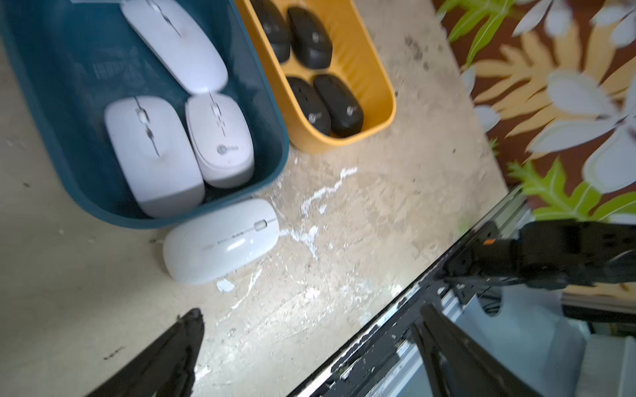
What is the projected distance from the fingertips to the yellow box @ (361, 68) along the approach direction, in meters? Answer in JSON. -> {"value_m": 0.319}
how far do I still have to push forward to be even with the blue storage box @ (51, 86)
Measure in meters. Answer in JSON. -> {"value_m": 0.131}
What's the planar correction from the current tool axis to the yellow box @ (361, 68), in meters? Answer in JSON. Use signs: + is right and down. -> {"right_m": 0.069, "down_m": -0.096}
